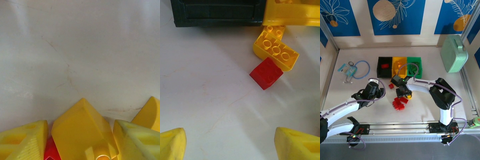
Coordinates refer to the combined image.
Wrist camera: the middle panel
Is the fingertip distance to the red lego at x=266, y=73 shorter than 8 centimetres?
[A] No
[B] Yes
[A]
How far vertically does the yellow lego at x=276, y=52 sit from the gripper's forward line, in the gripper's own frame?
[A] 2.7 centimetres up
[B] 2.7 centimetres down
[A]
How far across, left or right, is the yellow lego at x=276, y=52 from the jaws?
[A] 6.7 centimetres left
[B] 6.7 centimetres right
[B]
Tell me the distance between the camera and the yellow lego at x=276, y=52.
[A] 10.4 centimetres
[B] 19.7 centimetres
[B]
